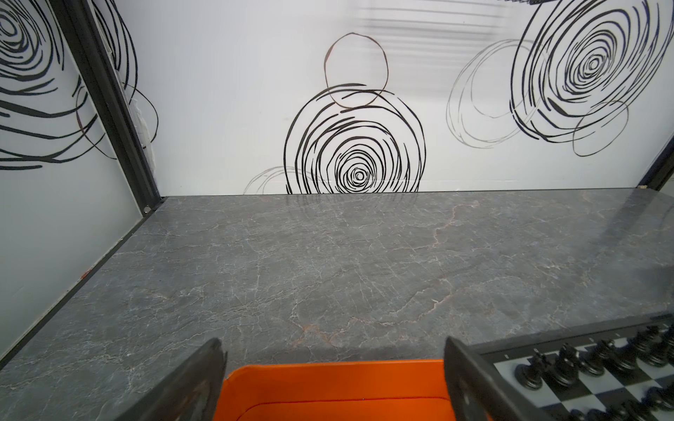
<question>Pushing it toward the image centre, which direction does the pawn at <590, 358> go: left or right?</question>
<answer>left</answer>
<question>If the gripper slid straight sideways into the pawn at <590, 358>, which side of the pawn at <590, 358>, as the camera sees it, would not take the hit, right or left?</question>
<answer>right</answer>
